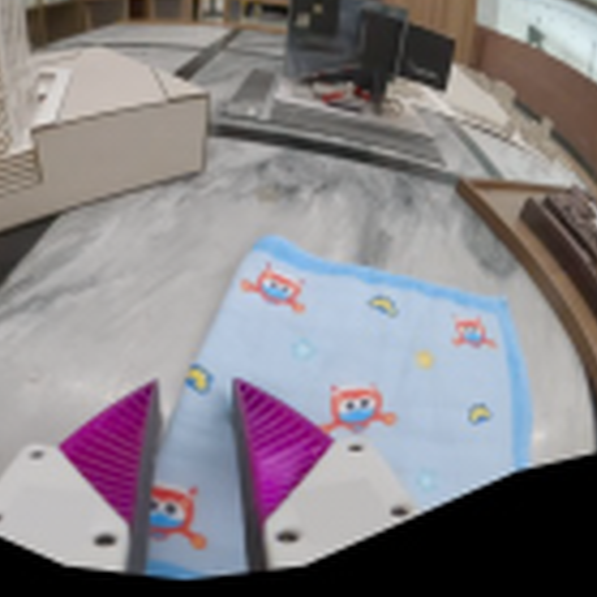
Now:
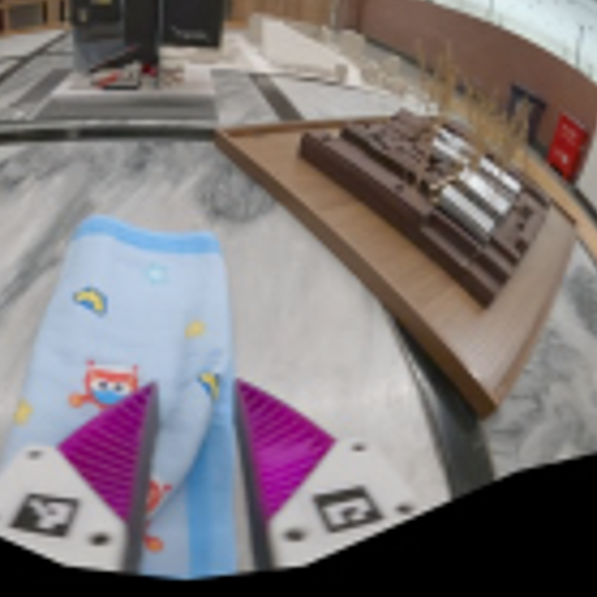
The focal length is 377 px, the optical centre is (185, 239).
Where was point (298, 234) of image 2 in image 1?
[536, 294]
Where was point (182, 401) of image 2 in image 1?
[519, 434]
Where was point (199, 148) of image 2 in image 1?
[446, 192]
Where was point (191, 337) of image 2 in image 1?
[513, 381]
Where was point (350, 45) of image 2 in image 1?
[503, 96]
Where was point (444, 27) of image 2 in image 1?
[557, 82]
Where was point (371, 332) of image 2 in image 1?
[578, 382]
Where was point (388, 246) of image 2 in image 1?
[582, 313]
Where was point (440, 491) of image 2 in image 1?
out of view
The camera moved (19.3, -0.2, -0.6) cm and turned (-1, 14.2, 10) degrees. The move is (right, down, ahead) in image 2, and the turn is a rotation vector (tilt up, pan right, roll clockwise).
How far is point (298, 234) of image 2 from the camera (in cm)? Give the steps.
Same point in image 1: (536, 294)
Lens distortion: too large to triangulate
Depth by eye ≈ 34.0 cm
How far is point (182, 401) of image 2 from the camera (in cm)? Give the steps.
Same point in image 1: (519, 434)
Lens distortion: too large to triangulate
Depth by eye ≈ 19.0 cm
